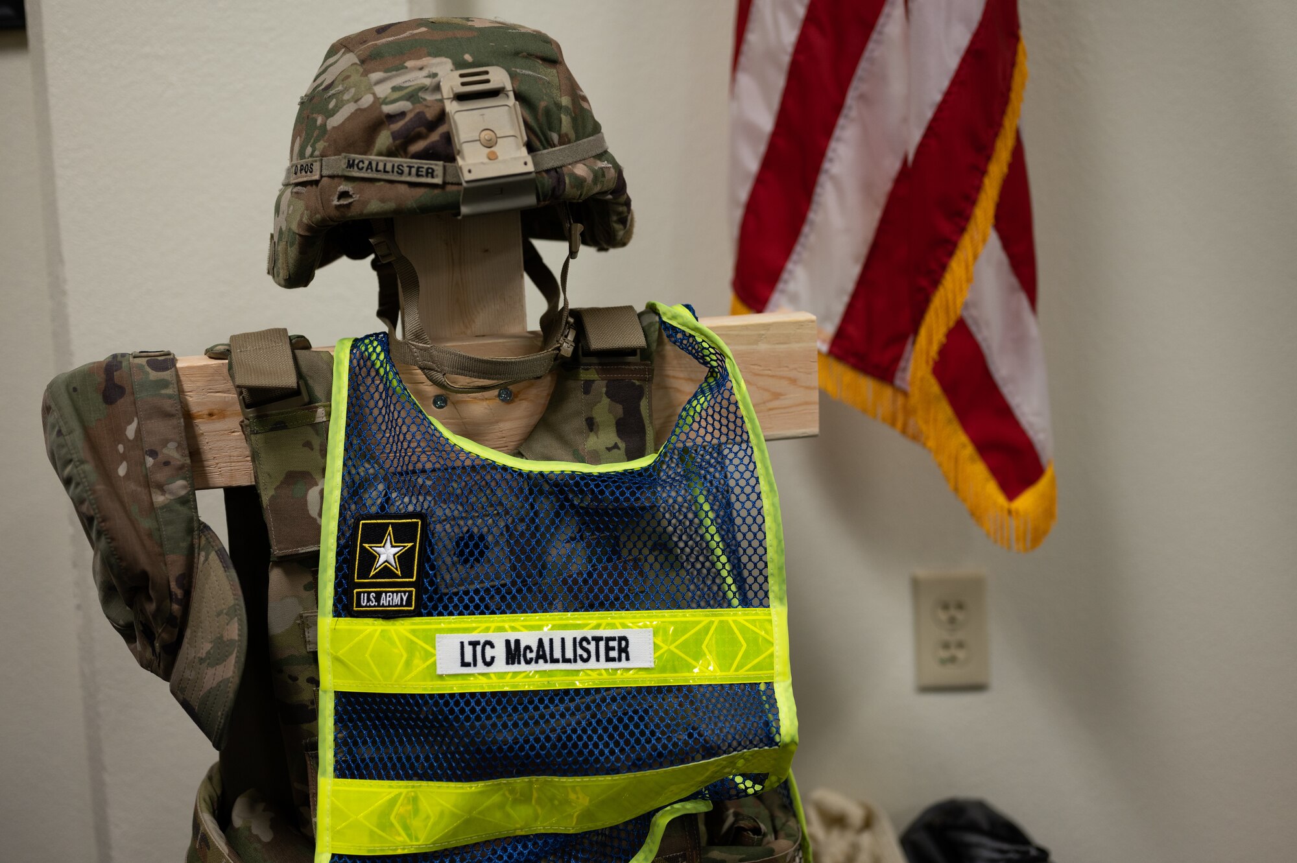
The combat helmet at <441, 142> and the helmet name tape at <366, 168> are 0.058 m apart.
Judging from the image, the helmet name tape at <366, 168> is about 0.117 m long.
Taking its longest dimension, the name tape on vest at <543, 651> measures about 0.153 m.
